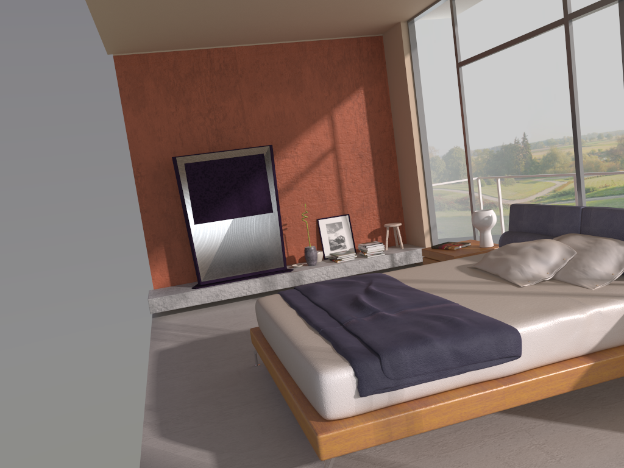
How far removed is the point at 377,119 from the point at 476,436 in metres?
5.27

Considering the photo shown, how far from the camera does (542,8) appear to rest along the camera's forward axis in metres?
21.0

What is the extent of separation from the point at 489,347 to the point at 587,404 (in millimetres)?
838

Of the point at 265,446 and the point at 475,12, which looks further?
the point at 475,12

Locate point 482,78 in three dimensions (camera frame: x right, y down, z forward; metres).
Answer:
(7.01, -6.41, 22.24)

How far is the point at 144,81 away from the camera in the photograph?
657 centimetres

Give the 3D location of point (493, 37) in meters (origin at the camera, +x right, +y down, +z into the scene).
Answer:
(7.32, -7.94, 21.83)

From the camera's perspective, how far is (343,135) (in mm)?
7290

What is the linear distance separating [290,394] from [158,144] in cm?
458

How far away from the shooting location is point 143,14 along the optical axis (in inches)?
203

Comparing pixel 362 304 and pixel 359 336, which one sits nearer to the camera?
pixel 359 336

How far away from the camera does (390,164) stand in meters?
7.50

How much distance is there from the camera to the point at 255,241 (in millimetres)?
6611

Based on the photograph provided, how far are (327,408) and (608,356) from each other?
5.04ft

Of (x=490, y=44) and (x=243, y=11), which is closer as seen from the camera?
(x=243, y=11)

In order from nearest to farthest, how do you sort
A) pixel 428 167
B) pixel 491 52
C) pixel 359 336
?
1. pixel 359 336
2. pixel 491 52
3. pixel 428 167

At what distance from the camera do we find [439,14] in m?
6.68

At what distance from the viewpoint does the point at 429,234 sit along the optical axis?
7105mm

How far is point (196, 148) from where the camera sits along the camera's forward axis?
6.79 m

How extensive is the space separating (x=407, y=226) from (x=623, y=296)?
4585 millimetres

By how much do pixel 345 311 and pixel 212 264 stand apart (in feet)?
11.4

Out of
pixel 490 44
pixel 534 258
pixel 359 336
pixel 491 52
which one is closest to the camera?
pixel 359 336

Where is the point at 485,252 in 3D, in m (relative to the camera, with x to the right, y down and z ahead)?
(1.56, 0.17, 4.86)
